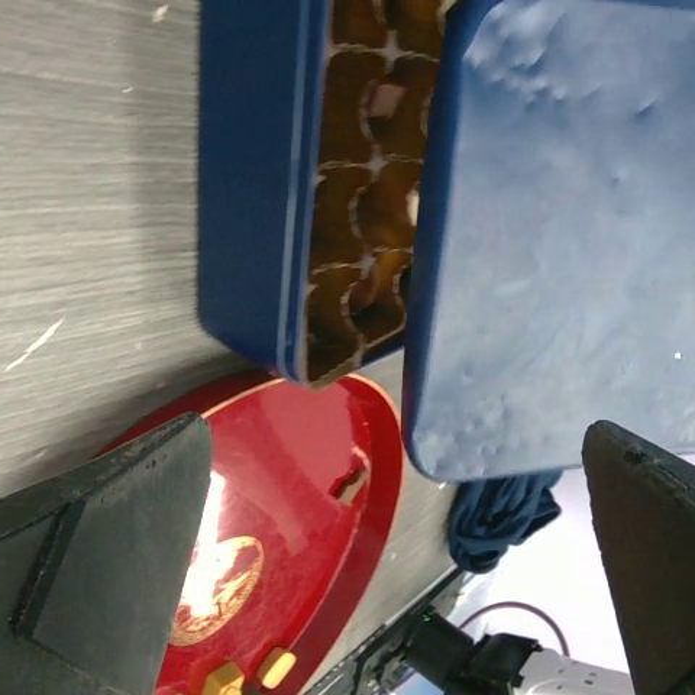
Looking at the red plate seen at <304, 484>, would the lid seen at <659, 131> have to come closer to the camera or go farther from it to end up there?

Farther.

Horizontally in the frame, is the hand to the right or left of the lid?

Left.

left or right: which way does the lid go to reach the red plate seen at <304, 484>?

Left.

